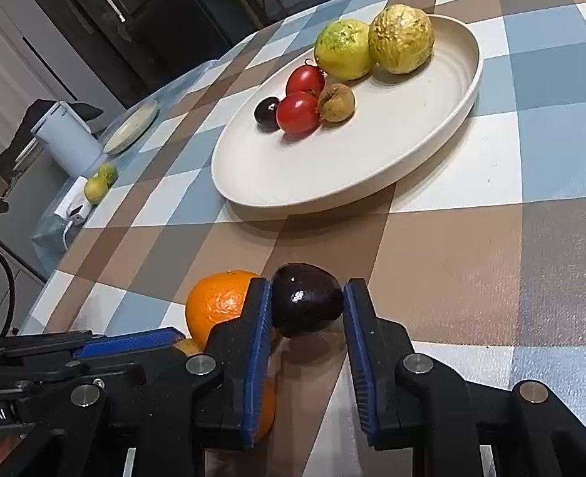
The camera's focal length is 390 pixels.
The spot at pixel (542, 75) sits 0.20 m from the camera.
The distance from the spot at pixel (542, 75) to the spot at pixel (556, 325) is 0.17 m.
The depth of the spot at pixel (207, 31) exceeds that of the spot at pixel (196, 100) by 1.65 m.
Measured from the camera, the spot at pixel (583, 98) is 0.17 m away.
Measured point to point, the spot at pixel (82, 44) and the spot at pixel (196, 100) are 3.08 m apart.
